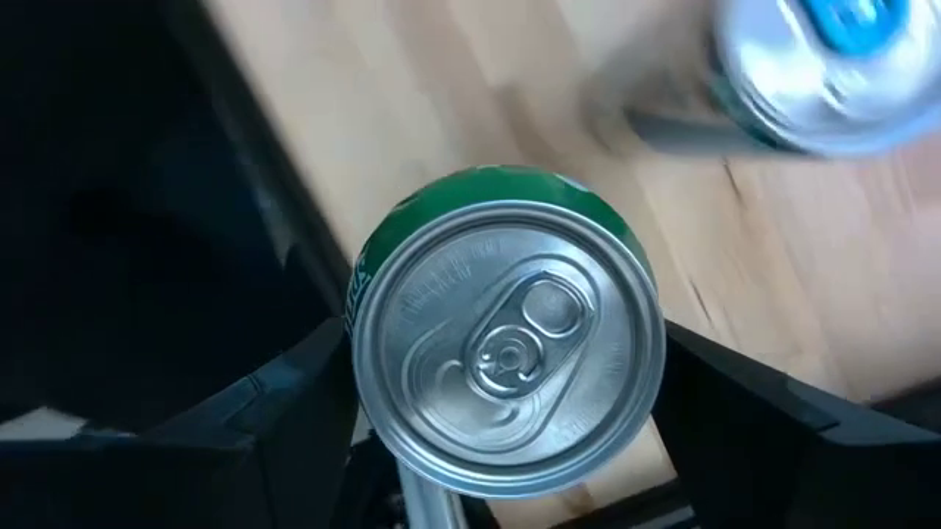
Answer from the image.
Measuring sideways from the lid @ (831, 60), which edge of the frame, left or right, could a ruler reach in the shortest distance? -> Right.
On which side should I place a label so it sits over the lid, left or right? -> Right.
